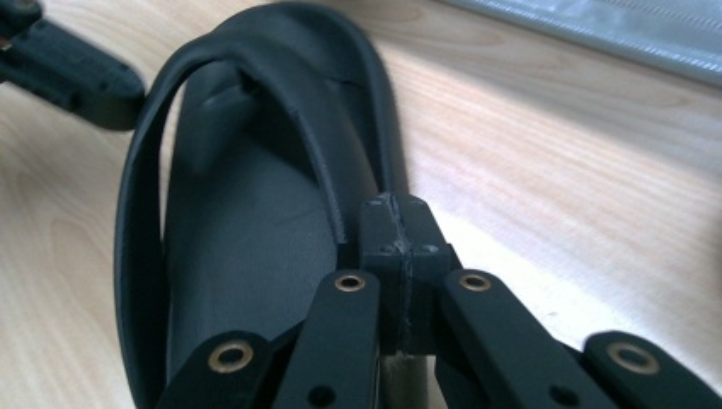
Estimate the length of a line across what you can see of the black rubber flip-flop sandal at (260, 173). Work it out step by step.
Actual size ≈ 14.0 cm
Edge pixels: (116, 254), (393, 100)
Size in pixels = √((393 − 116)² + (254 − 100)²) = 317 px
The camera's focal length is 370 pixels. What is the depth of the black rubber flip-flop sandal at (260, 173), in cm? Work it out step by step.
Depth = focal length × actual size / size in pixels = 370 × 14.0 / 317 = 16.3 cm
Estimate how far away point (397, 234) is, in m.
0.087
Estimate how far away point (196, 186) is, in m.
0.192
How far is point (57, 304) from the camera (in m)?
0.189
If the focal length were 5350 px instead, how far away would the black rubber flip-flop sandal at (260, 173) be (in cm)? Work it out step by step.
Depth = focal length × actual size / size in pixels = 5350 × 14.0 / 317 = 236.3 cm
